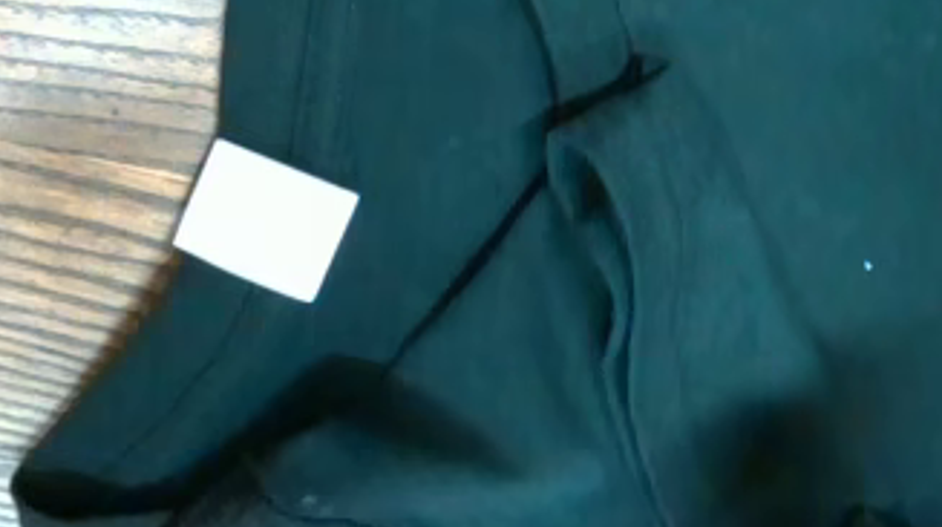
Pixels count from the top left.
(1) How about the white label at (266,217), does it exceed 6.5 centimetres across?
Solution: No.
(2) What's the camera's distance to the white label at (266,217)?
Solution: Around 21.6 centimetres.
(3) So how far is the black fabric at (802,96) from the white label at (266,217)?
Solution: Around 13.0 centimetres.
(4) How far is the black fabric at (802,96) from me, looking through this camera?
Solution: Around 22.2 centimetres.
